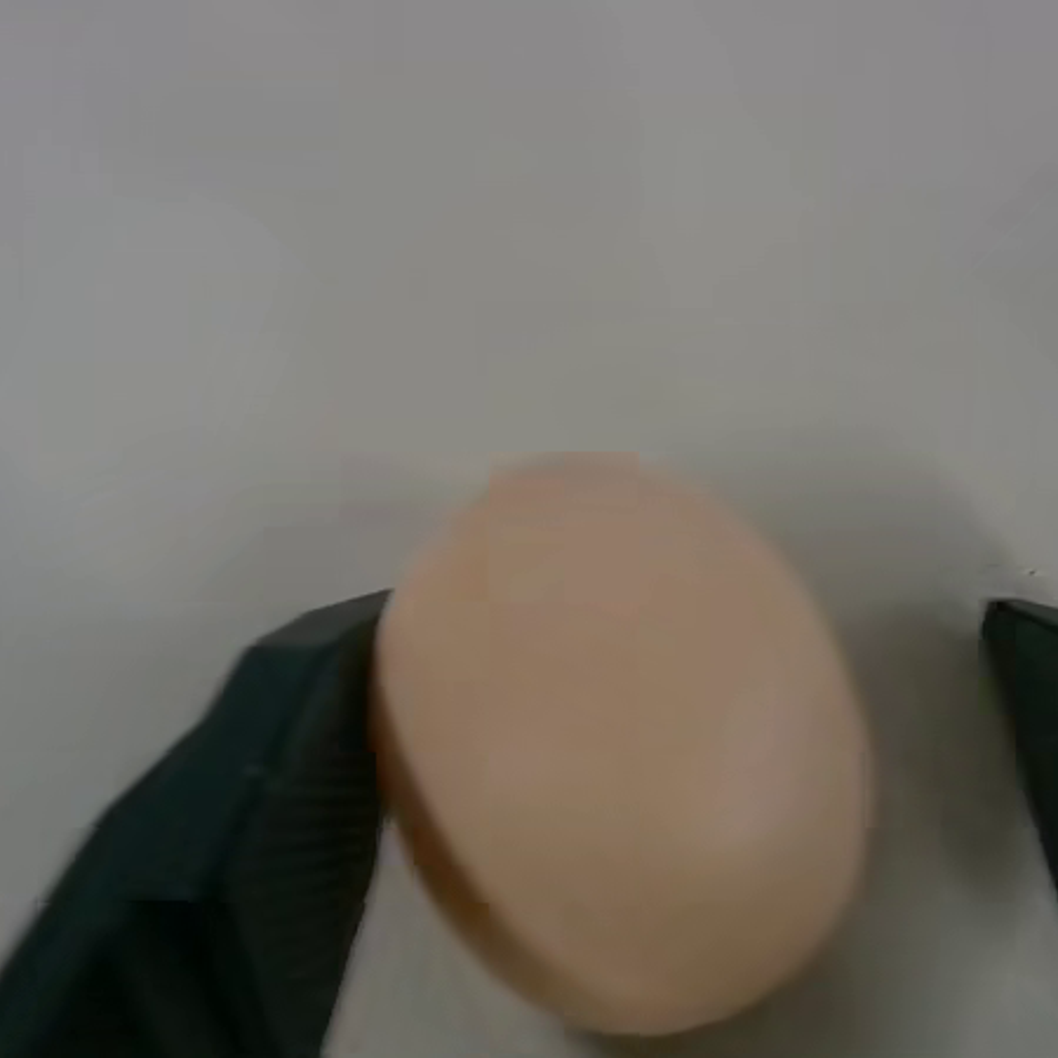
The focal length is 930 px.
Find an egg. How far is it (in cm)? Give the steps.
Position in the image: (621, 722)
Endpoints: (490, 484), (749, 1001)
Apparent size = sqrt((749 - 490)^2 + (1001 - 484)^2) = 578 px
Real size ≈ 5.0 cm
Depth = focal length * real size / apparent size = 930 * 5.0 / 578 = 8.0 cm
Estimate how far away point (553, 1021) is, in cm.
8.6
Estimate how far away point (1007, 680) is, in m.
0.096
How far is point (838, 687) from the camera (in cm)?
8.2
